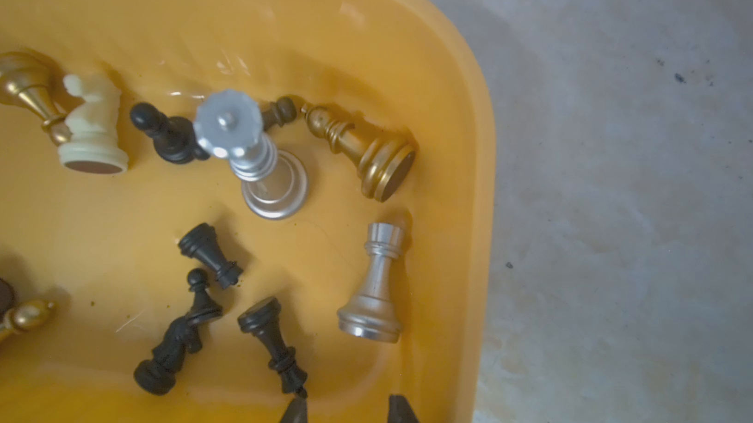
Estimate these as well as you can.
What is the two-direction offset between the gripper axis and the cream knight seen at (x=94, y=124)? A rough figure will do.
Go 115 millimetres left and 62 millimetres up.
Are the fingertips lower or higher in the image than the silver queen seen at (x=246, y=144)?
In the image, the fingertips appear lower than the silver queen seen at (x=246, y=144).
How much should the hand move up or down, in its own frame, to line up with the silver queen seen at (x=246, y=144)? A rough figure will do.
About 67 millimetres up.
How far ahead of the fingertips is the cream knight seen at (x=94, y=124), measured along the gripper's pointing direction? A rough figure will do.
About 78 millimetres, forward only.
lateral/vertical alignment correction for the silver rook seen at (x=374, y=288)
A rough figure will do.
About 10 millimetres right and 3 millimetres up.
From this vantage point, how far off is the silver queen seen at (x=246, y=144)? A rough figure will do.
About 89 millimetres.
